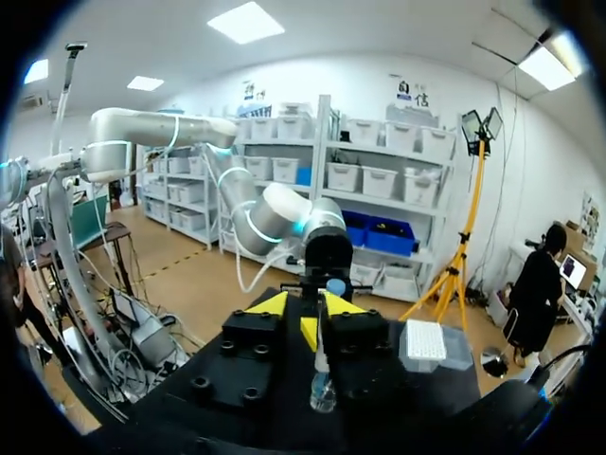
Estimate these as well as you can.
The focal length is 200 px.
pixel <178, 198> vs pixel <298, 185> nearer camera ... pixel <298, 185>
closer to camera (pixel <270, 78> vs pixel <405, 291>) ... pixel <405, 291>
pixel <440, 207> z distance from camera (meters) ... 1.64
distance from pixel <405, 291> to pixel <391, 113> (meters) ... 1.81
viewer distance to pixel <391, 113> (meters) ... 1.75
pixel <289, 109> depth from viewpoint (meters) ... 1.71
